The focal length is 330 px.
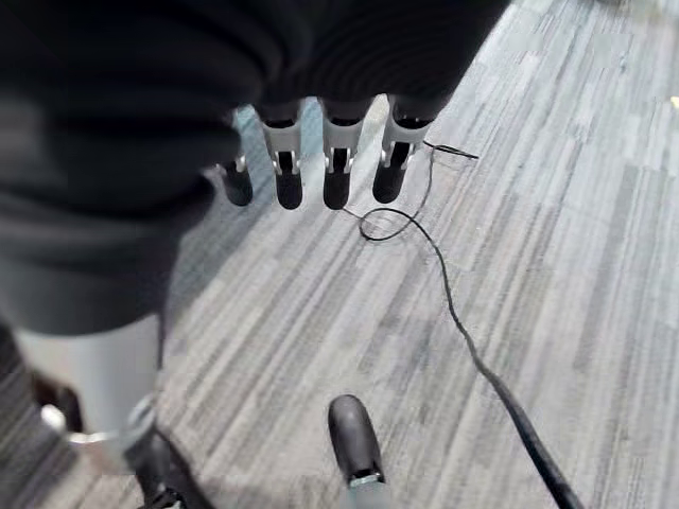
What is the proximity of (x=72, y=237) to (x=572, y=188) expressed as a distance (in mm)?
905

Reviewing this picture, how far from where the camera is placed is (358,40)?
2.69 inches

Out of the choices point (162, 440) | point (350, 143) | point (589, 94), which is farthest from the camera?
point (589, 94)

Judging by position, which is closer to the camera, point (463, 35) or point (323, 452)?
point (463, 35)

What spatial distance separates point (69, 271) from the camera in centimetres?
9.2

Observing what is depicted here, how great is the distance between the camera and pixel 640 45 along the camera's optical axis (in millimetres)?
883

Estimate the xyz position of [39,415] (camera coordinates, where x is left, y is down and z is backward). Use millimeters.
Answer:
(465, 225, -527)

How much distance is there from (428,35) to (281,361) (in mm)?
560

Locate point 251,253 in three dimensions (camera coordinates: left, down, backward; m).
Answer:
(0.160, -0.039, -0.663)

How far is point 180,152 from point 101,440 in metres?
0.179

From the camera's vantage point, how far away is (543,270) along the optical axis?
0.665 metres

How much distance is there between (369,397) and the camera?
562mm

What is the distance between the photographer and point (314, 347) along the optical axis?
59.3 cm

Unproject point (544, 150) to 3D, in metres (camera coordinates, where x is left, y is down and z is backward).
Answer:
(-0.492, -0.286, -0.771)

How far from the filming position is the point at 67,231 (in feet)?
0.263

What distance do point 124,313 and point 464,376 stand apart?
57.3 cm

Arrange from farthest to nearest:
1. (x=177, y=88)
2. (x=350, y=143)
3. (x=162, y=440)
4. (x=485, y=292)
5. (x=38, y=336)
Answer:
(x=485, y=292) > (x=162, y=440) > (x=350, y=143) > (x=38, y=336) > (x=177, y=88)

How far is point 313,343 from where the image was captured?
1.956 feet

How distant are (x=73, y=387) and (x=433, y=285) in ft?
1.943

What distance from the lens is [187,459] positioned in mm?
516

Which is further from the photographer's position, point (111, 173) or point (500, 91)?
point (500, 91)

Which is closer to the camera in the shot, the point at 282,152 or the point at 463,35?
the point at 463,35

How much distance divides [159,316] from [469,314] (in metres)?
0.592
